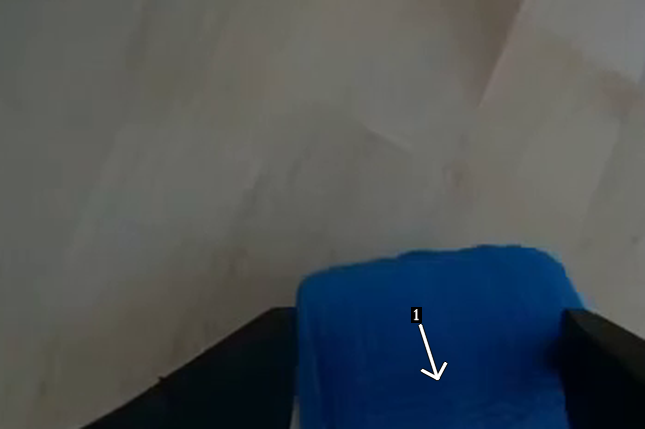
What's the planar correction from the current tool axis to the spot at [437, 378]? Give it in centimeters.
The offset is 0.2 cm to the right and 0.7 cm down.
